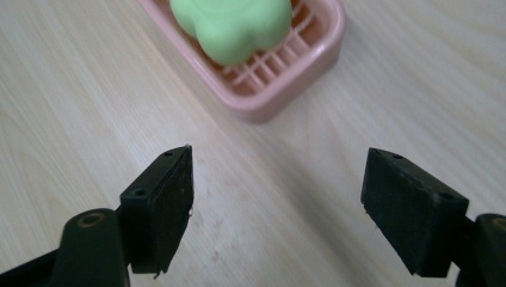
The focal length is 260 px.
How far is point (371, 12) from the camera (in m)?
0.167
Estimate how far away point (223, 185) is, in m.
0.171
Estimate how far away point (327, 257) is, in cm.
15.8
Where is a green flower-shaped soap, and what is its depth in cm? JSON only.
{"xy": [238, 26], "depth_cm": 12.6}
